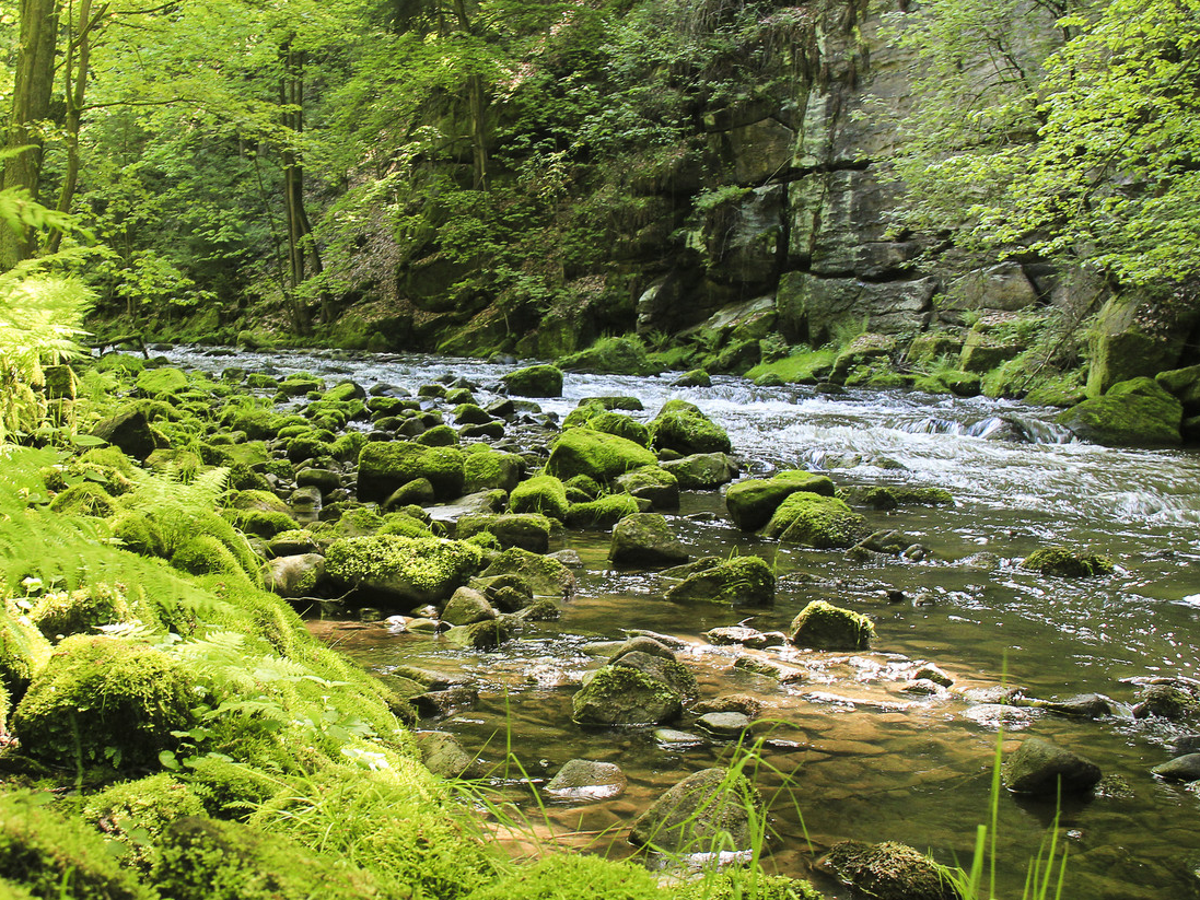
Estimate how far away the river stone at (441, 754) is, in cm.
403.1
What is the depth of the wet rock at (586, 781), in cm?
409.8
